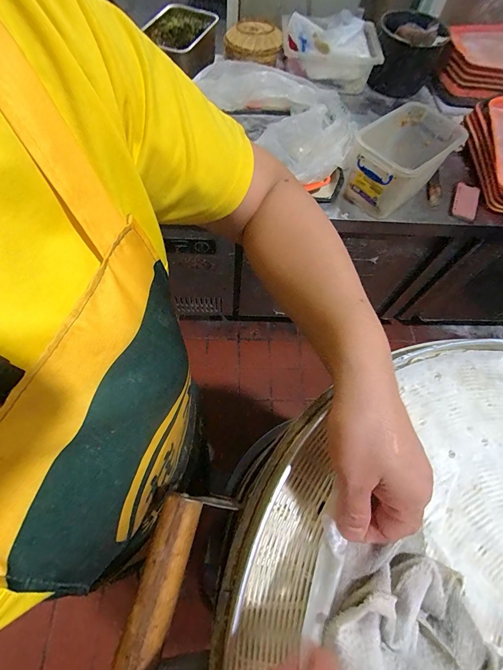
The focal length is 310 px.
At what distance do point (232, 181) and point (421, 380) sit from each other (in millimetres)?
252

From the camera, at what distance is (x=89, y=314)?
0.191m

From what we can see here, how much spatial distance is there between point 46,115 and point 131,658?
1.055 ft

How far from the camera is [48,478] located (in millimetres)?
182

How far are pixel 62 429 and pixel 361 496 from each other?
189 mm

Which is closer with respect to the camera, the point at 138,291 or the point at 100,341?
the point at 100,341

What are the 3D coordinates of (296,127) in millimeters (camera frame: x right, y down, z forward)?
(132, -605, 912)

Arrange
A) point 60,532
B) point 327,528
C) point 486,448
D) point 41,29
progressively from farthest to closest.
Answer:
point 486,448 → point 327,528 → point 60,532 → point 41,29

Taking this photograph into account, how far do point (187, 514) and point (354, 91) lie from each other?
1.401 m

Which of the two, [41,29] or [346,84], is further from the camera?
[346,84]

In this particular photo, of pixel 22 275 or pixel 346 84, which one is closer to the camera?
pixel 22 275

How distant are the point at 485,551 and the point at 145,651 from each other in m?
0.264

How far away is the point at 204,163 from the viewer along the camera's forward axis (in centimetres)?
22.7

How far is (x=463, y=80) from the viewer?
3.442 ft

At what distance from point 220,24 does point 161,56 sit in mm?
1239

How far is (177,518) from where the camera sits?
0.233 m

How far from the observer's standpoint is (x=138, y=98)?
0.188 metres

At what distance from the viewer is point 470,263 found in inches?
44.01

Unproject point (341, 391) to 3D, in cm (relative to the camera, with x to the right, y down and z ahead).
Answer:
(5.9, 3.7, 20.6)

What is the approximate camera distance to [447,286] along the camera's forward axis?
1229 millimetres

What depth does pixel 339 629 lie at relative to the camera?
19.3cm

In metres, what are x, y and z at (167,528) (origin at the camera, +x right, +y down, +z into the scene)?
(-0.062, 0.143, 0.232)

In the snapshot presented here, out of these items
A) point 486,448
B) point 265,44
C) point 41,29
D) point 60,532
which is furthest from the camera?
point 265,44
